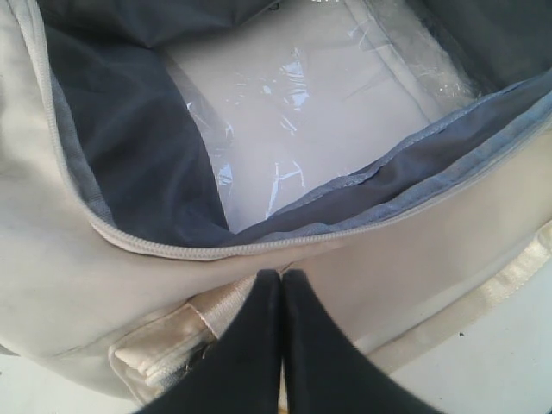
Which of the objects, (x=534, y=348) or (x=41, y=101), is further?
(x=534, y=348)

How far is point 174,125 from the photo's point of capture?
0.809 ft

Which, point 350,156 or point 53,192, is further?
point 350,156

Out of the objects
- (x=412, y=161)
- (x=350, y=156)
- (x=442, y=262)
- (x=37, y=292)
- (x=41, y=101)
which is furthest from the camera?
(x=350, y=156)

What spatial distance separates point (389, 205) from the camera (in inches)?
7.45

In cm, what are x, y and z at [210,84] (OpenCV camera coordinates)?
(-5.2, -8.4, 34.6)

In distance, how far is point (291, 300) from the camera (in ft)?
0.317

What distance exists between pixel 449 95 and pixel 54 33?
285 millimetres

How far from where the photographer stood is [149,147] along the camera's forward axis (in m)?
0.224

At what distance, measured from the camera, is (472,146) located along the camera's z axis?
0.704ft

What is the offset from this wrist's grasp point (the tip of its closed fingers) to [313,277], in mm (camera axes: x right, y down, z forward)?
(19, 16, 106)

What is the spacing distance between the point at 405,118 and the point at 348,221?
18.5 cm

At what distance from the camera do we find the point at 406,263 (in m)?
0.255

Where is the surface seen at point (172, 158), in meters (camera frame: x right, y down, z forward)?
(-0.055, -0.016, 0.232)

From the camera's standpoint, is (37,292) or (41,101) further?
(41,101)

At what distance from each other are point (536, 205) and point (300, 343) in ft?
0.848

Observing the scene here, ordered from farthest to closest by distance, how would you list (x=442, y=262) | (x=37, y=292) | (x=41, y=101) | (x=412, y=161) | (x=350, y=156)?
(x=350, y=156)
(x=442, y=262)
(x=412, y=161)
(x=41, y=101)
(x=37, y=292)

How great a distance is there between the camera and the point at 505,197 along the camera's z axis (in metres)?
0.264

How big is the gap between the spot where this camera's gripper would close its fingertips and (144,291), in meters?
0.057

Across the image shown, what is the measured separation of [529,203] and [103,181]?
25.4cm

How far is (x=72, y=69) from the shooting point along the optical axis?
23.2 cm

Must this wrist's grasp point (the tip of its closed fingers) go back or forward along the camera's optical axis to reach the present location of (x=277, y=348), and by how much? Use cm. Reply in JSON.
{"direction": "back", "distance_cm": 3.8}

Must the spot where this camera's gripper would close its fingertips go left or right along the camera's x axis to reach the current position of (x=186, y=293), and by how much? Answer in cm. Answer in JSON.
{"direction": "left", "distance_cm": 3.4}

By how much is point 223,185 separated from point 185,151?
0.081 meters

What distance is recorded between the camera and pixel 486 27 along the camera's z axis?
337 millimetres

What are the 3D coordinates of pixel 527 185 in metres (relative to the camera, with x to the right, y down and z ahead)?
(0.156, -0.002, 0.264)

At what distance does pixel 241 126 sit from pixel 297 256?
18.9 centimetres
